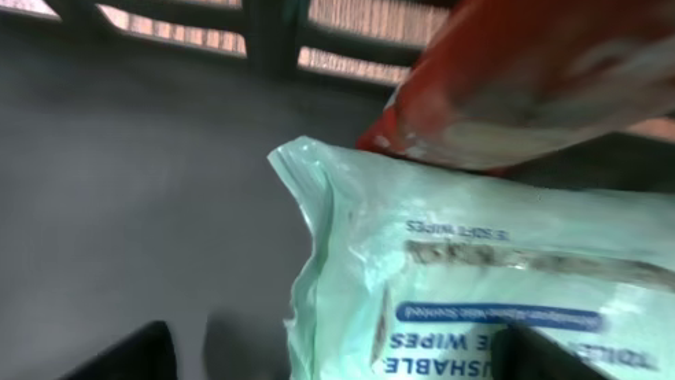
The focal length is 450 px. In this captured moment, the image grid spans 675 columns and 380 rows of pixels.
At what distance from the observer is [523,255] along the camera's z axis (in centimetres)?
9.5

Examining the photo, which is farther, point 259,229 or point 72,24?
point 259,229

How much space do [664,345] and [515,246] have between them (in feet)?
0.14

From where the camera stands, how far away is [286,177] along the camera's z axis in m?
0.11

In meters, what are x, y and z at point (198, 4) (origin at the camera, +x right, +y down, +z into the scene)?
(-0.023, -0.031, 0.074)

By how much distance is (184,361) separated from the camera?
0.11m

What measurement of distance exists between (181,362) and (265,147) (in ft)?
0.19

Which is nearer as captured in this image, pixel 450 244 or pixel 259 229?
pixel 450 244

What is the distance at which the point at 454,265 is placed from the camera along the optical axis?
0.09 m

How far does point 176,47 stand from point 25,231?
59 millimetres

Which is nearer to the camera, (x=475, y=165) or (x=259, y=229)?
(x=475, y=165)

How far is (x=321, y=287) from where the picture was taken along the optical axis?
9.9cm

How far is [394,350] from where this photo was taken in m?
0.09

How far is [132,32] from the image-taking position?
0.09 meters

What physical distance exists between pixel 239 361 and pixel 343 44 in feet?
0.27

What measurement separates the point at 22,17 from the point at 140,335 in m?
0.07

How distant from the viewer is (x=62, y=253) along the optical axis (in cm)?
10.8

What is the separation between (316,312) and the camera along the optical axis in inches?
3.91

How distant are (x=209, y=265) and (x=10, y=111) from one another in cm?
5.9

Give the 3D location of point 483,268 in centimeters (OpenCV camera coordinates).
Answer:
(3.1, 1.7, 9.4)

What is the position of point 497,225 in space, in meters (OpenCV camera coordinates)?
(0.034, 0.008, 0.094)
